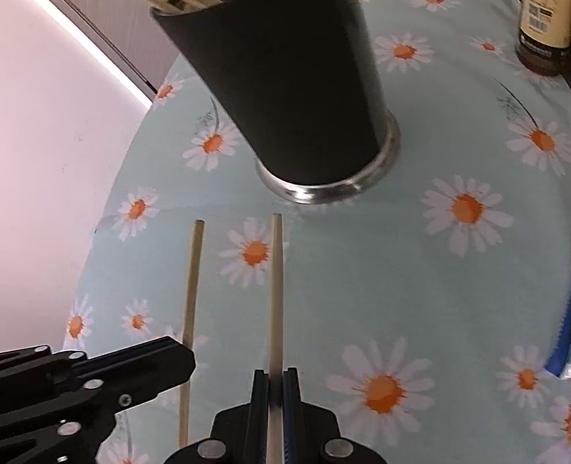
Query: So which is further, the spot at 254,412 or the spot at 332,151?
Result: the spot at 332,151
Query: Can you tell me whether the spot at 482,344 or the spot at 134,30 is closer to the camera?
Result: the spot at 482,344
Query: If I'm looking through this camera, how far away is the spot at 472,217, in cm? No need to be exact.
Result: 21 centimetres
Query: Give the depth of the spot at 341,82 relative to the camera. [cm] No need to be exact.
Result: 18 centimetres
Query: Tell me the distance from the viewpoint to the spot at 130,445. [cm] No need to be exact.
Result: 22 centimetres
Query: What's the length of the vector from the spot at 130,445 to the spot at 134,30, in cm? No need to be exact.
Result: 157 centimetres
